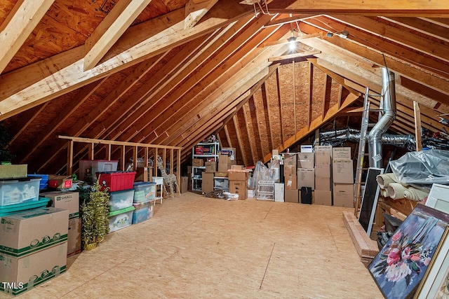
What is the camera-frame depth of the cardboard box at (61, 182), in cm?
277.1
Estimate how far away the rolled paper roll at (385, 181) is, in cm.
292.9
